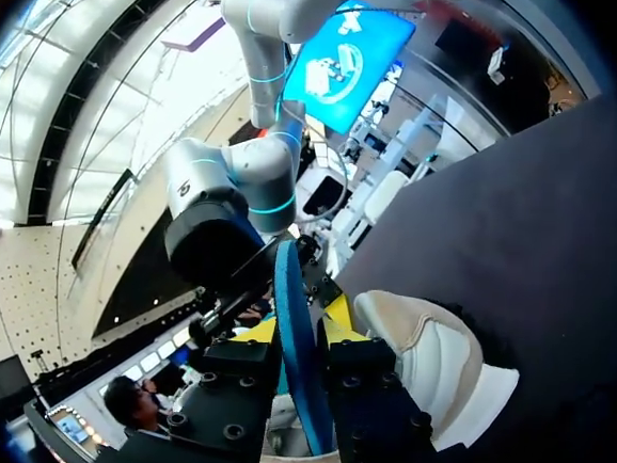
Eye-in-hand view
1. What distance is point (155, 305) from the camera at?
602 centimeters
2. How much depth separates point (399, 347) from point (152, 356)?
472 centimeters
3. So how far away from us is point (167, 137) in this picture?
504 centimeters
4. If I'm looking through this camera, how far away is point (206, 134)?
517 centimeters
5. Find the depth of point (157, 294).
607 centimeters
6. What's the distance to point (374, 177) from the camera position?
203 centimeters
7. how far away is point (152, 356) from point (206, 134)
668 centimeters
